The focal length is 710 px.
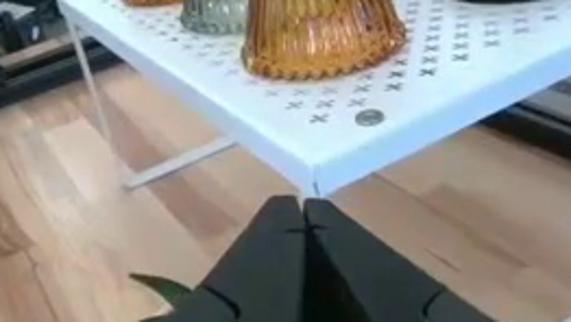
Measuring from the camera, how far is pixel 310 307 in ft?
0.289

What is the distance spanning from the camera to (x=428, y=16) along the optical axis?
30.2 centimetres

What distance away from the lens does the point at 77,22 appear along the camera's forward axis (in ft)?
1.431

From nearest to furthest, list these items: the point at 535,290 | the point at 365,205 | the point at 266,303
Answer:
the point at 266,303
the point at 535,290
the point at 365,205

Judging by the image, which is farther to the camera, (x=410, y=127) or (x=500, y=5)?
(x=500, y=5)

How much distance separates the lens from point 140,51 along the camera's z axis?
1.107ft

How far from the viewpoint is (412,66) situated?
0.260 m

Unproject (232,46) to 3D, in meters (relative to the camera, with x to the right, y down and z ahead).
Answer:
(-0.025, -0.053, 0.323)

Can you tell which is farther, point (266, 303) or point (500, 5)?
point (500, 5)

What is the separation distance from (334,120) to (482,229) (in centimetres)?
21.5

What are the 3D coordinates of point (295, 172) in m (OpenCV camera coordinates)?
(0.003, 0.004, 0.229)

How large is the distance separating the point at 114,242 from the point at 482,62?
30.6cm

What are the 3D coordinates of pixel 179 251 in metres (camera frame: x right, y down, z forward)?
(-0.069, 0.057, 0.454)

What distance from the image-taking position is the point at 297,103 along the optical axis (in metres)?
0.258

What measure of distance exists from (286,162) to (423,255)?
0.205 meters

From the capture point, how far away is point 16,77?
74.9 cm

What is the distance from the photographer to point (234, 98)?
269mm

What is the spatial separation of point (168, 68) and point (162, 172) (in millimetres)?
244

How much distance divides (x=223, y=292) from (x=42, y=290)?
0.401 metres

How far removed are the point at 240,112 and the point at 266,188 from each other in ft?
0.812

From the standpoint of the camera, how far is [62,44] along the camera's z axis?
2.685 ft

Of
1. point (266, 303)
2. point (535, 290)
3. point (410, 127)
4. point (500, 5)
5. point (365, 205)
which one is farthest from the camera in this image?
point (365, 205)
